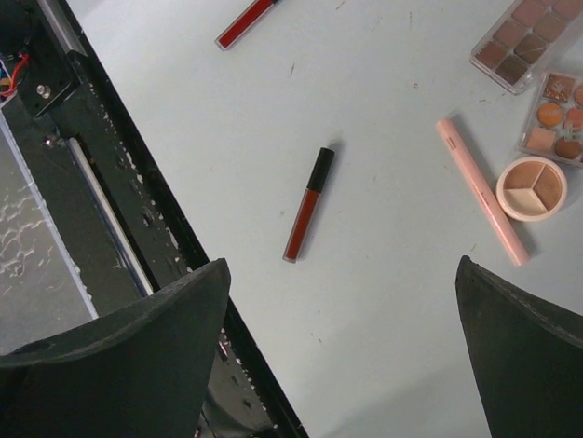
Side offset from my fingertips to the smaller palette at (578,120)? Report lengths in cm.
18.0 centimetres right.
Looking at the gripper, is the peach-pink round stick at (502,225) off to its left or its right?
Right.
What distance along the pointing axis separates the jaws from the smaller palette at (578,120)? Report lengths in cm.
Approx. 17.0 centimetres.
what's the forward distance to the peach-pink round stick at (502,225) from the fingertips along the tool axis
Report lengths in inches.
Approx. 4.4 inches.
